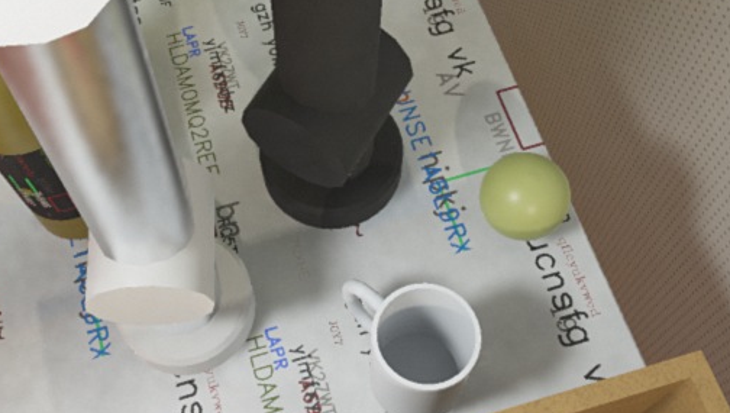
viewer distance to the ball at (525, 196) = 66.7 centimetres.
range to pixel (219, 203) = 73.2 centimetres.
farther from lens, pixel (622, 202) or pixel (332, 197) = Pixel (622, 202).
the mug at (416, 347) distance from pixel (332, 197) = 12.6 centimetres.
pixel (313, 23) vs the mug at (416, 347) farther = The mug at (416, 347).
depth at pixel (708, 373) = 56.0 centimetres.
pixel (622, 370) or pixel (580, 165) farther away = Pixel (580, 165).
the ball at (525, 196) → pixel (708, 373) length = 17.3 centimetres.
